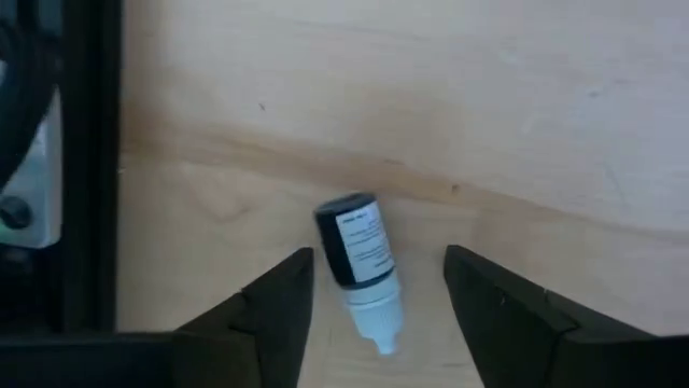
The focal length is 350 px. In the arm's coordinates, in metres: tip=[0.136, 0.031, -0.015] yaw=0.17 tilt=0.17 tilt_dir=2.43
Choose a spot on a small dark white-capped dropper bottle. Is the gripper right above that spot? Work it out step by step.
Small dark white-capped dropper bottle: at (361, 268)
Spot straight below the gripper: (379, 258)
Gap right in the image ≈ -0.004 m
Gap up in the image ≈ 0.004 m
Image right, in the arm's axes = (cos(yaw), sin(yaw)) = (cos(0.17), sin(0.17)) = (0.986, 0.169)
Image up, in the arm's axes = (-sin(yaw), cos(yaw)) = (-0.169, 0.986)
Move = gap right × image right + gap up × image up = -0.004 × (0.986, 0.169) + 0.004 × (-0.169, 0.986) = (-0.005, 0.003) m
Goal = tip + move = (0.136, 0.031) + (-0.005, 0.003) = (0.131, 0.034) m
Length of the move = √((-0.005)² + 0.003²) = 0.006 m
Lined up (within 0.02 m)? 0.006 < 0.02, so yes
